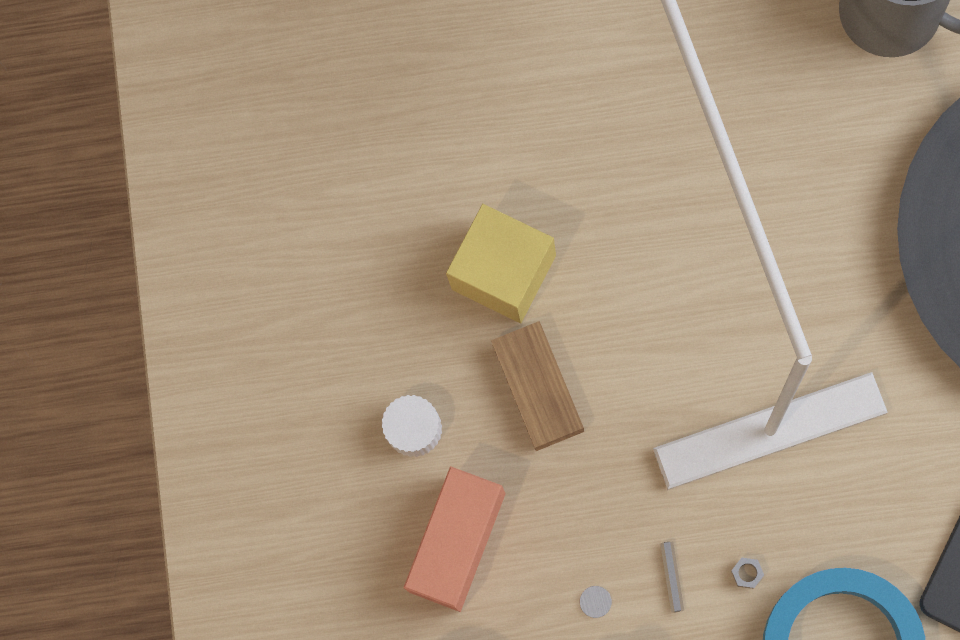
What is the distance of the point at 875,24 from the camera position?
144.7 cm

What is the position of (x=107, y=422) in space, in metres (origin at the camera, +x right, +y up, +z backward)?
(-0.407, -0.112, -2.291)

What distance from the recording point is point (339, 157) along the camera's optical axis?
1.51 meters

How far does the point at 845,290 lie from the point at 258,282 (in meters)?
0.42

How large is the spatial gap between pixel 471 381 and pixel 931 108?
38.1 cm

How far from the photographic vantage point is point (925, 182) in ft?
4.79

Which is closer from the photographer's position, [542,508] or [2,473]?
[542,508]

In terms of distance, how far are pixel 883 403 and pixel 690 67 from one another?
34.6 centimetres

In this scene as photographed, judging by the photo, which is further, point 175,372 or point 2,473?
point 2,473

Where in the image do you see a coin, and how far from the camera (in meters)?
(595, 601), 1.436 meters

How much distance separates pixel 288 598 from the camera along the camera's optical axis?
1.45 meters

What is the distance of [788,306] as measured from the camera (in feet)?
3.86

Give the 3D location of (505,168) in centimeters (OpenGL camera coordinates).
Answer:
(1.8, 10.9, -150.3)

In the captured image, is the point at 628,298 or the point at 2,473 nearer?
the point at 628,298

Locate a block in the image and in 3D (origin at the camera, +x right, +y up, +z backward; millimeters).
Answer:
[501, 263], at (15, 39, -1433)

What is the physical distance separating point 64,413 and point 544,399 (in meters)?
0.98

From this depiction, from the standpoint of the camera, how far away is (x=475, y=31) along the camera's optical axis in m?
1.52

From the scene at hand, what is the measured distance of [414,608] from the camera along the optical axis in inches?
56.89

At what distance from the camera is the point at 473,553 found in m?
1.40
